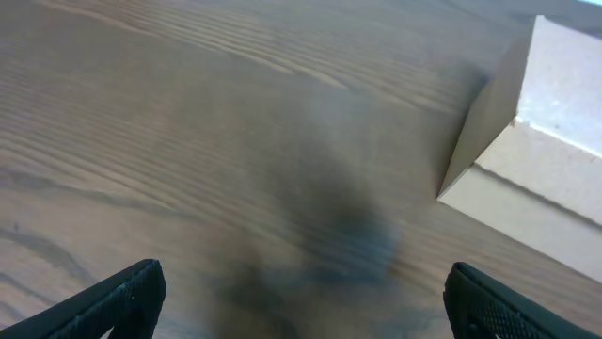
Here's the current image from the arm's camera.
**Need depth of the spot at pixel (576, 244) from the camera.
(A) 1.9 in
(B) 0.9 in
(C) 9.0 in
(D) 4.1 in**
C

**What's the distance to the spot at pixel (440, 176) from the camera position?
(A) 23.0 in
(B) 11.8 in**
B

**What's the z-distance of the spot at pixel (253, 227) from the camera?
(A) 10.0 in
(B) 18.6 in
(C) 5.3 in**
A

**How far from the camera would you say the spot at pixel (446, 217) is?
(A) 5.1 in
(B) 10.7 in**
B

